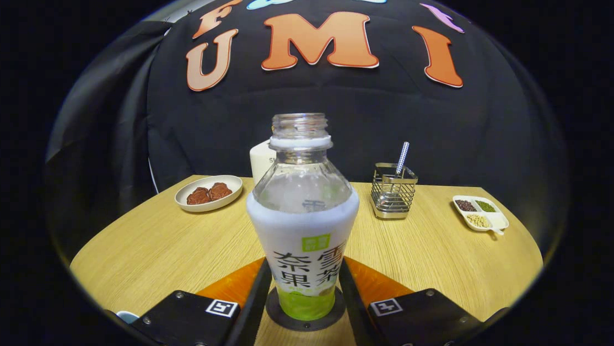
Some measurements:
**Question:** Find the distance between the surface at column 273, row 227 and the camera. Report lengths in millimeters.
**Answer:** 76

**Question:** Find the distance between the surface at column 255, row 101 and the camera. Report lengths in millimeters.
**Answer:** 526

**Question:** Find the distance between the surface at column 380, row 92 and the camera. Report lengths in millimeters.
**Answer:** 417

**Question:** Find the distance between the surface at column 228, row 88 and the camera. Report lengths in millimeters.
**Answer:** 534

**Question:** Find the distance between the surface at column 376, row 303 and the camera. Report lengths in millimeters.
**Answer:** 62

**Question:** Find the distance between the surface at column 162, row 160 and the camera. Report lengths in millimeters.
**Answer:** 736

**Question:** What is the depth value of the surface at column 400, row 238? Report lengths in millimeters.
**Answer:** 257

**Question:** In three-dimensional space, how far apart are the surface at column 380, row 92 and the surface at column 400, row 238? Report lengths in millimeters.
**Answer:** 409

